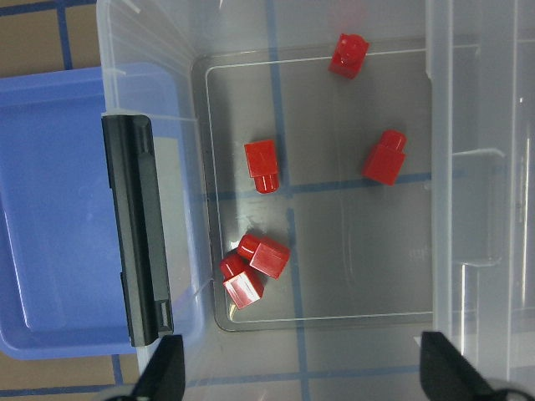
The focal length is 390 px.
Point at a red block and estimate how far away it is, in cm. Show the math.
Location: (385, 160)
Edges: (376, 180), (397, 131)
Apparent size = √((397 - 376)² + (180 - 131)²) = 53 px
Actual size ≈ 5.7 cm
Distance = focal length × actual size / apparent size = 390 × 5.7 / 53 = 41.9 cm
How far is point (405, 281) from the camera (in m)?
0.455
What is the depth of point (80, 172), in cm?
45.8
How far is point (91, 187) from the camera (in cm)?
45.9
